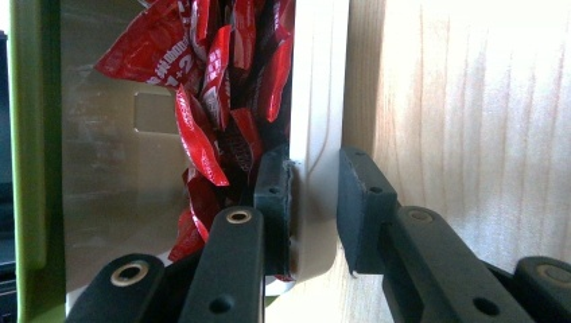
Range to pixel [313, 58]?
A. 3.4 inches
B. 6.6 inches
A
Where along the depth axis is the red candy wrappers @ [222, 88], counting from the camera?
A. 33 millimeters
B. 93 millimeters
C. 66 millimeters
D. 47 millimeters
B
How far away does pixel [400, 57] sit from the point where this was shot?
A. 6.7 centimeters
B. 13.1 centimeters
B
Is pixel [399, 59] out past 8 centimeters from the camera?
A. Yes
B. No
A
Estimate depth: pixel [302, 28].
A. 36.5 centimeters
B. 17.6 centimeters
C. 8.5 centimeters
C
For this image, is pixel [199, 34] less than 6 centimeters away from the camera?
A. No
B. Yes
A
